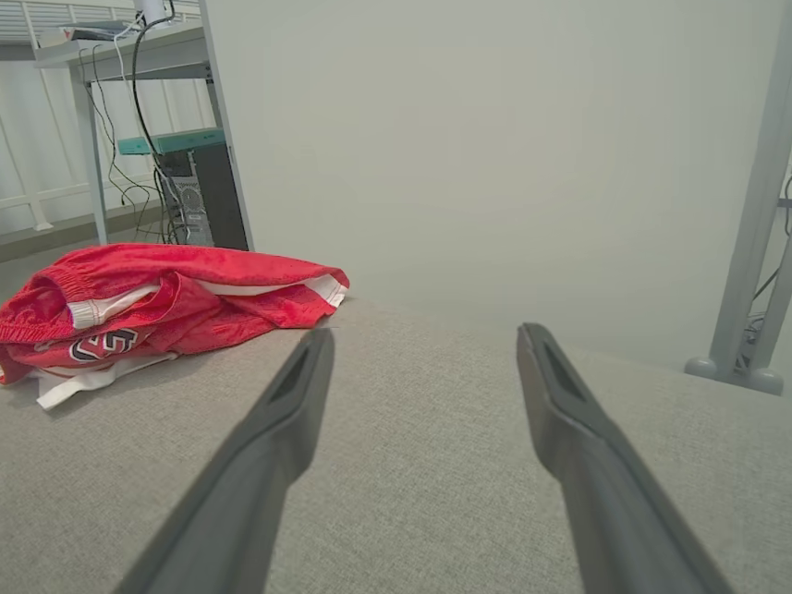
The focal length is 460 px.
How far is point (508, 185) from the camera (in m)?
0.679
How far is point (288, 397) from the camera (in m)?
0.084
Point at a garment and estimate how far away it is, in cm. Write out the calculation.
Location: (133, 304)
Edges: (143, 244), (177, 354)
Span in pixels = √((177 - 143)² + (354 - 244)²) = 115 px
True span ≈ 10.0 cm
Depth = focal length × true span / span in pixels = 460 × 10.0 / 115 = 40.0 cm
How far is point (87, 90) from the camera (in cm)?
124.7
